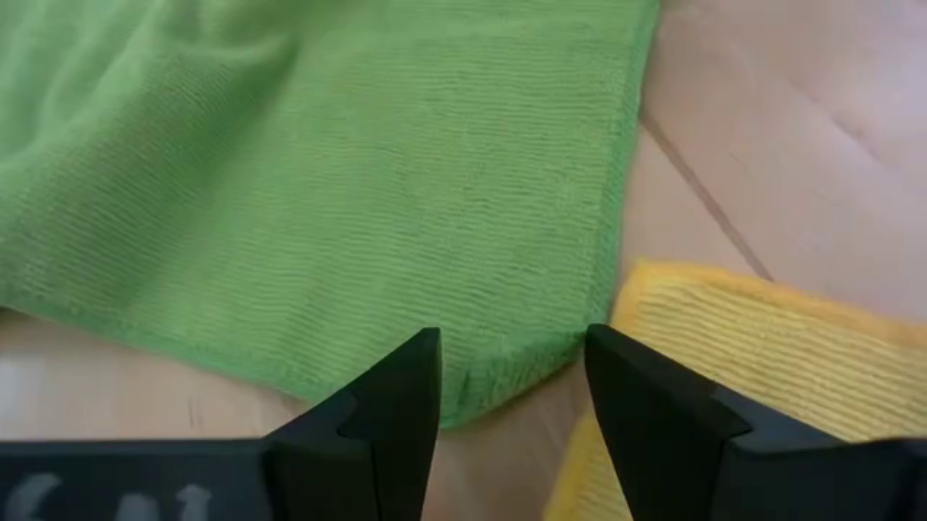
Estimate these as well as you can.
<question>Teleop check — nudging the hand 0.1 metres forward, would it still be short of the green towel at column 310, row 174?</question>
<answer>no</answer>
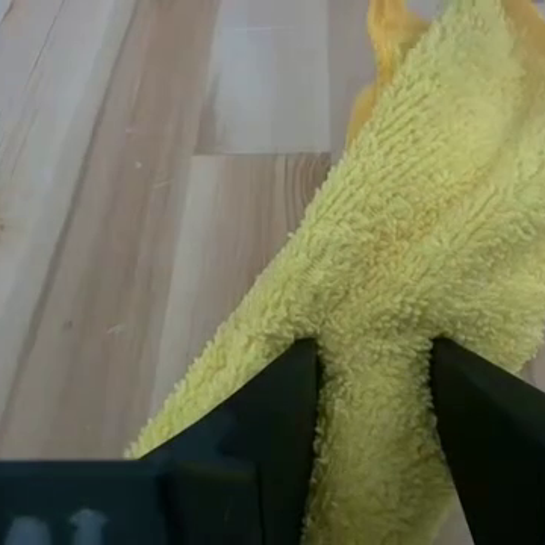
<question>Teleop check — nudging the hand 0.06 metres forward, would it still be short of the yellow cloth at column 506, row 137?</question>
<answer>no</answer>
